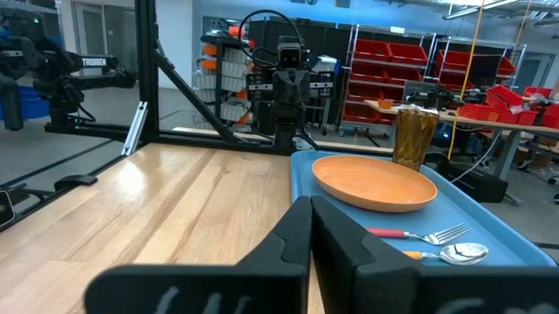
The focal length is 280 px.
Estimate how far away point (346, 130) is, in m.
4.356
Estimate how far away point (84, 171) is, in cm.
57.0
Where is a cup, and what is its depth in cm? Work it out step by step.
Pixel: (413, 135)
Edges: (401, 164), (419, 112)
Size in the image = √((419 − 401)² + (164 − 112)²) = 55 px
Physical size ≈ 12.9 cm
Depth = focal length × physical size ÷ size in the image = 280 × 12.9 ÷ 55 = 65.7 cm
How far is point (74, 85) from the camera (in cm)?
72.5
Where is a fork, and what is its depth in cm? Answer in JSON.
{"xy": [417, 235], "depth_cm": 44.6}
